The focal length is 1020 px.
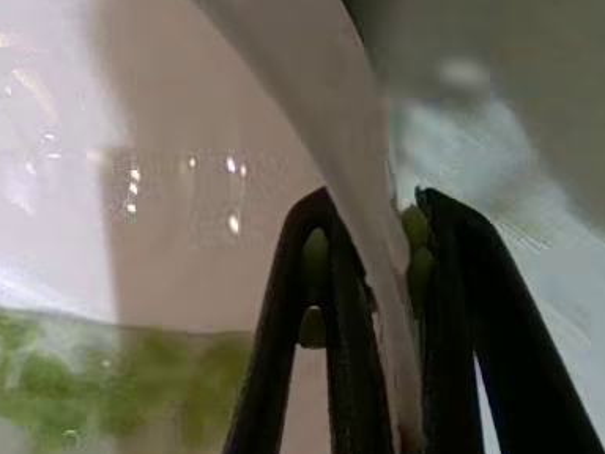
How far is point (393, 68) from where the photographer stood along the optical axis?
1.387 ft

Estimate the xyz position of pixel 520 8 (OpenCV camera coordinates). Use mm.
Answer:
(87, -88, 415)

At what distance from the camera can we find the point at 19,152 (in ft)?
0.588

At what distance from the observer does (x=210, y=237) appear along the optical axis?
0.573 feet

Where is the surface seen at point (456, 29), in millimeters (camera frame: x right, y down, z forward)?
(62, -80, 420)

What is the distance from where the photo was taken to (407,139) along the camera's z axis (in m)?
0.421

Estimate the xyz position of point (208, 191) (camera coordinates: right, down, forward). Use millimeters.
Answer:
(-16, -6, 171)

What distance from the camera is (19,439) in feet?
0.634

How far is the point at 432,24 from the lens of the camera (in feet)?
1.385

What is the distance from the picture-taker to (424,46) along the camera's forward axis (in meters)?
0.422

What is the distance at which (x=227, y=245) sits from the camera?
17.4 cm

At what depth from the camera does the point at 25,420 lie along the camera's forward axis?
0.193 m
